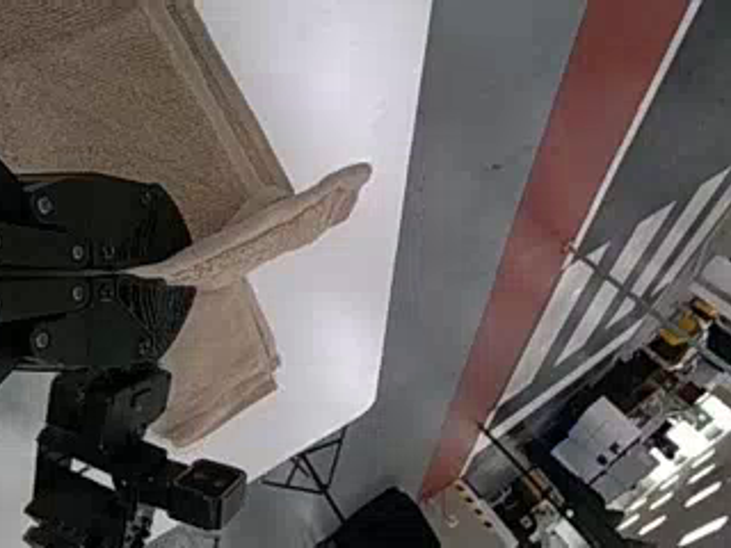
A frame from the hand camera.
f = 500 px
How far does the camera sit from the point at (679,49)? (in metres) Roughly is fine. Depth: 2.64 metres.
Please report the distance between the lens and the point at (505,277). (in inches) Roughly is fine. 128 inches or so.
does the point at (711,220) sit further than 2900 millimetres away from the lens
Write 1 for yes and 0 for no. 1
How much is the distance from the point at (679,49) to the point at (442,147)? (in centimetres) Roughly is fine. Best guess: 167 centimetres.
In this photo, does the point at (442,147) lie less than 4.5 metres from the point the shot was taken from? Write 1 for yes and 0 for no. 1
